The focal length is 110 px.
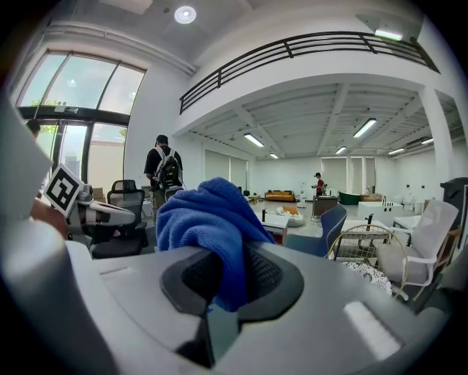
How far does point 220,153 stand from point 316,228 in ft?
14.46

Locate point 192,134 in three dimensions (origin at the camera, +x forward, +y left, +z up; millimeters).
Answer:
(3257, 1443, 1635)

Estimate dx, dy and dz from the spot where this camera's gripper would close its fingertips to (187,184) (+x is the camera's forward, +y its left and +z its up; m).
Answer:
(3.218, 1.516, 0.055)

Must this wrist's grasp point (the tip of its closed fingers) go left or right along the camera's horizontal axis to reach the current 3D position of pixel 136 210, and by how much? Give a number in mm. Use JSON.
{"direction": "left", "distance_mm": 1208}

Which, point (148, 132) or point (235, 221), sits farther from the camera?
point (148, 132)

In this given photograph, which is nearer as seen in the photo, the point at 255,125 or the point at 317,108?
the point at 317,108

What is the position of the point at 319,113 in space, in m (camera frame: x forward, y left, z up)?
(1.966, -1.931, 1.663)

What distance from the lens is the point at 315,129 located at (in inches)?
109.18

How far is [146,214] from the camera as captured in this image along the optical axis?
5.584 feet

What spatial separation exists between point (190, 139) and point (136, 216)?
9.487 ft

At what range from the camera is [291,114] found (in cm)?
222.6

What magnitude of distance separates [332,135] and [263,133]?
8.418 ft

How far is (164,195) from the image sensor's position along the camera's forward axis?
132.2 centimetres

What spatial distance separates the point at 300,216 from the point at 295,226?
0.39 m

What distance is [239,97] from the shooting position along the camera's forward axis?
1502 mm

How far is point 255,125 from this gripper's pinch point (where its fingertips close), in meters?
3.01

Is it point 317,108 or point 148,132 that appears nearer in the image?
point 317,108

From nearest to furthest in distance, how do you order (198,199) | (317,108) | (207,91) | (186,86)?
(198,199)
(317,108)
(207,91)
(186,86)

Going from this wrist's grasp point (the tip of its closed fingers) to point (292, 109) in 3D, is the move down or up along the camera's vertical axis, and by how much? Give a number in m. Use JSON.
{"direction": "up", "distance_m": 1.727}

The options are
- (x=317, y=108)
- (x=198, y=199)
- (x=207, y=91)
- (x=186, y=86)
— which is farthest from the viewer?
(x=186, y=86)

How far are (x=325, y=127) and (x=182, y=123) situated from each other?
3.99 meters

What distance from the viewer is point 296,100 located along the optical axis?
1.69 metres

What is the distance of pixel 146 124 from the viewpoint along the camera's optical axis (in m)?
2.11

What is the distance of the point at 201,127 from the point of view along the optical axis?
2.95 metres

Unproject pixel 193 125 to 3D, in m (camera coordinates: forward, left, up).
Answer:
(2.343, 1.004, 1.404)

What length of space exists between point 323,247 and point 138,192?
2117mm

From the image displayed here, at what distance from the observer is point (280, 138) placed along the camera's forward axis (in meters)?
3.74
